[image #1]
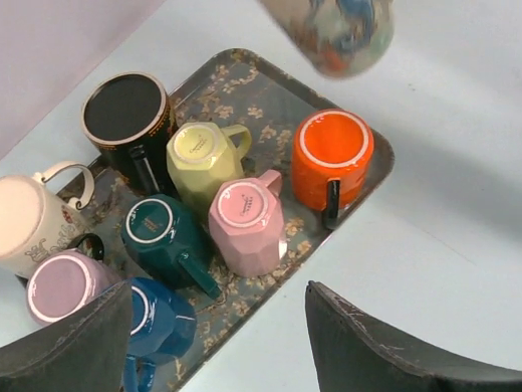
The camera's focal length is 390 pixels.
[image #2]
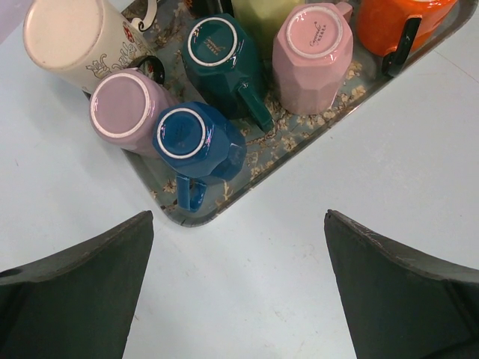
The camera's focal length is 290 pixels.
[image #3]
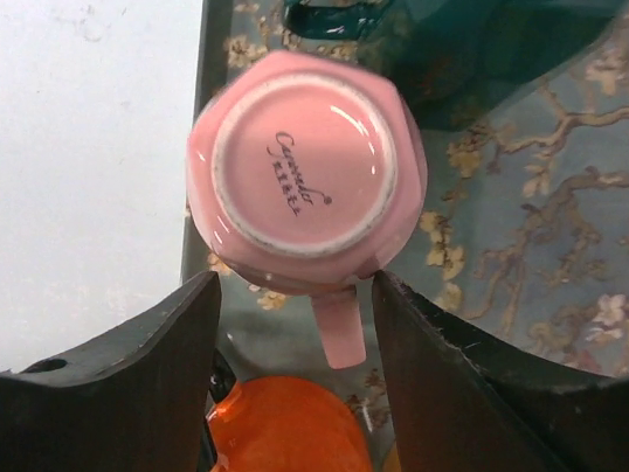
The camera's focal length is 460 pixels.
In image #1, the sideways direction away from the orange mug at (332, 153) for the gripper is left.
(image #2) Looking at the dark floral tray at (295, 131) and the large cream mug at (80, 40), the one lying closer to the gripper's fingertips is the dark floral tray.
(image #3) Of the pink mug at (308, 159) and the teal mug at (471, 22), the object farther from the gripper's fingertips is the teal mug.
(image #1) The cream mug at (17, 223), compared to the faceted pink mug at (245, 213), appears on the left side in the image.
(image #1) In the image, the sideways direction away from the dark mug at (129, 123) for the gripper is right.
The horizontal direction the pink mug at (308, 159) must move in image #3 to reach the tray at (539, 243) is right.
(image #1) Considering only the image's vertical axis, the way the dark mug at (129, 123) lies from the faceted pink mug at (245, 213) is up.
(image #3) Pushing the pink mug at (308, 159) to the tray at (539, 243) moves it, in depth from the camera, farther
